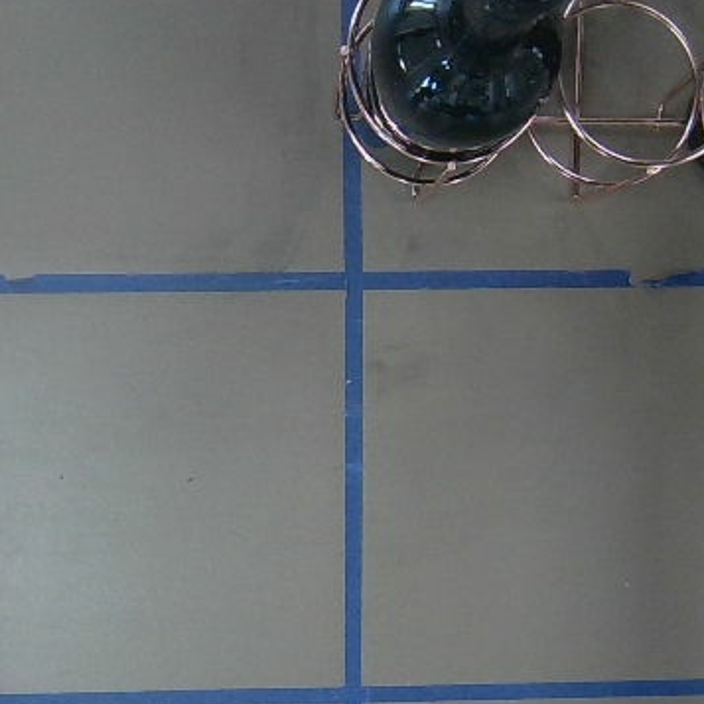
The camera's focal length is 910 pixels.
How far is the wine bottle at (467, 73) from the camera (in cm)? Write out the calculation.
Actual span ~ 6.6 cm
Edges: (373, 73), (555, 73)
Span in pixels = 555 - 373 = 182 px
Depth = focal length * actual span / span in pixels = 910 * 6.6 / 182 = 33.0 cm
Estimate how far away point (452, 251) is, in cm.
50.1
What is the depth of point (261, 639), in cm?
53.2
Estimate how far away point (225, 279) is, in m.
0.500
